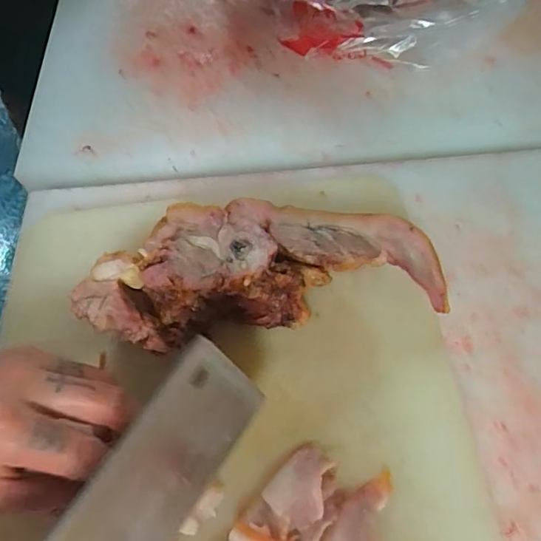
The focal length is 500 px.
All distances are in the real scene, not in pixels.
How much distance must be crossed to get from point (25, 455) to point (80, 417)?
0.107 ft

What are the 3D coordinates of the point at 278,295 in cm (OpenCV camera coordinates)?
(0.5, 1.6, 32.9)

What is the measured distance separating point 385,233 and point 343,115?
191 millimetres

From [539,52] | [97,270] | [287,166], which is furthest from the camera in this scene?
[539,52]

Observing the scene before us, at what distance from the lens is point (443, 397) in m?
0.336

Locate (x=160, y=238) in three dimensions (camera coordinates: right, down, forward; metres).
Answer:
(-0.073, -0.021, 0.331)

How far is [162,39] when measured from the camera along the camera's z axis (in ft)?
1.844

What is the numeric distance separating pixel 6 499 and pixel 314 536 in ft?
0.555

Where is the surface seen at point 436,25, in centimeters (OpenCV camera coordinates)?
(15.6, -23.0, 46.9)

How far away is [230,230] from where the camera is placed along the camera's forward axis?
1.105ft

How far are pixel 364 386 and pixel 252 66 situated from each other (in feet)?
1.226

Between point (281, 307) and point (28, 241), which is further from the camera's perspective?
point (28, 241)

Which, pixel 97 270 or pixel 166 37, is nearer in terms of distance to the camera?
pixel 97 270

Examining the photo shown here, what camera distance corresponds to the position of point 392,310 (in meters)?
0.358

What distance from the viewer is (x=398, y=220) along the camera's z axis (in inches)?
13.67

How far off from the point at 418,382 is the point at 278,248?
5.10 inches

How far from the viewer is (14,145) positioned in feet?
5.616

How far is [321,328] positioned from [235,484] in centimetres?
11.9

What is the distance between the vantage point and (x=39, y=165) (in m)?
0.481

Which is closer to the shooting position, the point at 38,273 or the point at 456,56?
the point at 38,273

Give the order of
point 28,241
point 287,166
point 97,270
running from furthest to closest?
point 287,166 → point 28,241 → point 97,270

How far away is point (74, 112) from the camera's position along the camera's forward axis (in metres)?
0.530

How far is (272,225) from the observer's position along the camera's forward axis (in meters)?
0.341
